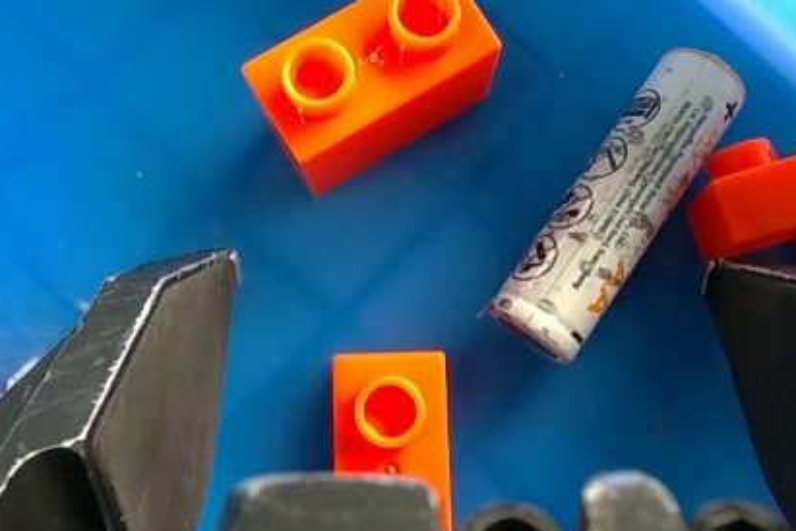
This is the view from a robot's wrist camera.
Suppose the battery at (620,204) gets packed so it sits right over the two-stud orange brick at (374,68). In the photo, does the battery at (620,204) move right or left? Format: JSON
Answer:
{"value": "left"}
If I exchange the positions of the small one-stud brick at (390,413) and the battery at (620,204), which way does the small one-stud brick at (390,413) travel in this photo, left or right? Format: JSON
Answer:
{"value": "right"}
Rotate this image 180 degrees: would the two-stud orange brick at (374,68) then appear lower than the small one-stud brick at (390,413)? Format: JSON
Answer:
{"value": "yes"}
